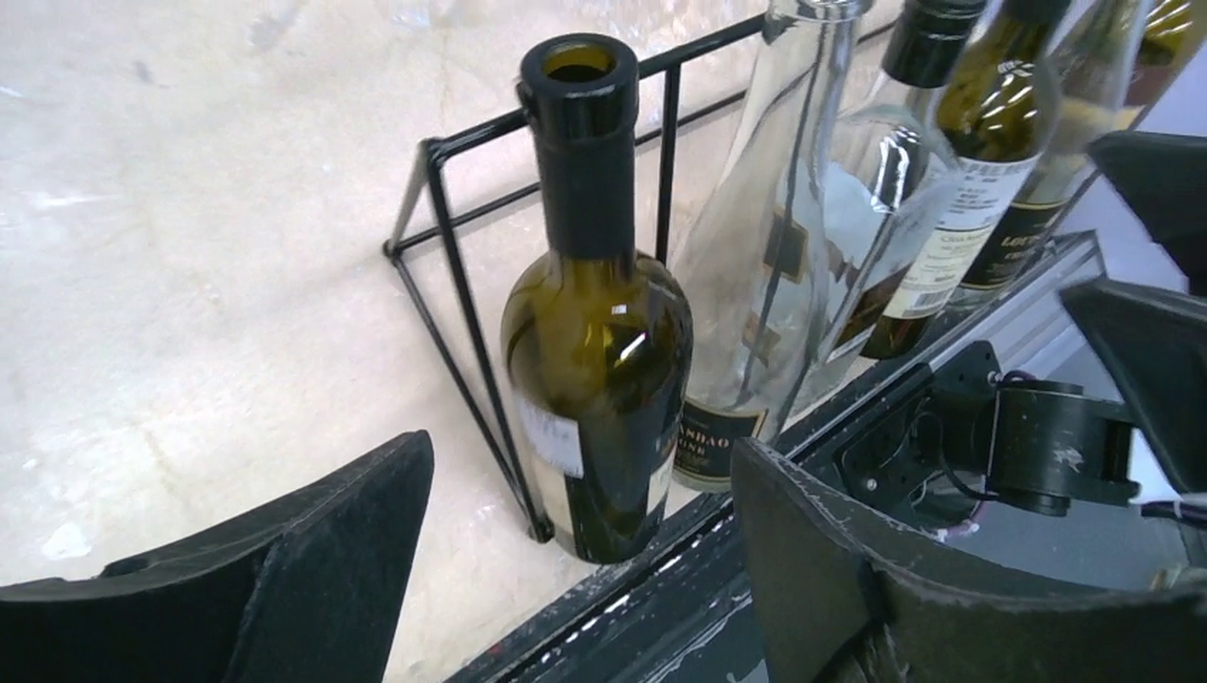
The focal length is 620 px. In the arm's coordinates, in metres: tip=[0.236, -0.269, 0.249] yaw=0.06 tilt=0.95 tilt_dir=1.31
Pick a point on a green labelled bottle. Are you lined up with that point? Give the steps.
Green labelled bottle: pixel (1092, 56)
Spot straight below the gripper: (436, 399)
Offset right in the picture: about 0.327 m
Offset up in the picture: about 0.194 m
Picture right, in the arm's axes = (cos(yaw), sin(yaw)) = (cos(0.06), sin(0.06)) = (0.998, 0.060)
Picture up, in the arm's axes = (-sin(yaw), cos(yaw)) = (-0.060, 0.998)
Move = offset right * picture right + offset up * picture up = 0.327 * (0.998, 0.060) + 0.194 * (-0.060, 0.998) = (0.315, 0.213) m
Goal = tip + move = (0.236, -0.269) + (0.315, 0.213) = (0.551, -0.056) m
Length of the move = sqrt(0.315^2 + 0.213^2) = 0.380 m
Lined up (within 0.02 m)? 0.380 >= 0.02, so no
